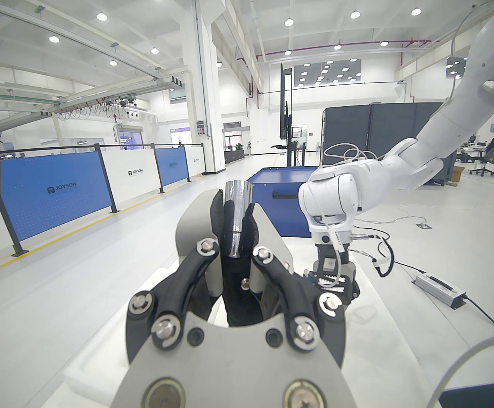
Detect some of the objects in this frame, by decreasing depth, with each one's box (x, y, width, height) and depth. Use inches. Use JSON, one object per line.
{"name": "white barrier panel", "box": [185, 146, 20, 31], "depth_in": 245.7}
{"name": "blue barrier panel", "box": [156, 147, 32, 39], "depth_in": 198.5}
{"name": "white barrier panel", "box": [102, 149, 58, 54], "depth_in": 146.0}
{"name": "dark gray partition", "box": [321, 105, 48, 60], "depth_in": 142.7}
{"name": "dark gray partition", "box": [367, 103, 49, 54], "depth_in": 129.2}
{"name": "dark gray partition", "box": [412, 102, 30, 36], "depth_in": 118.1}
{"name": "blue barrier panel", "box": [0, 152, 111, 89], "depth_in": 84.5}
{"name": "blue cabinet", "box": [248, 166, 69, 72], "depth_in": 30.8}

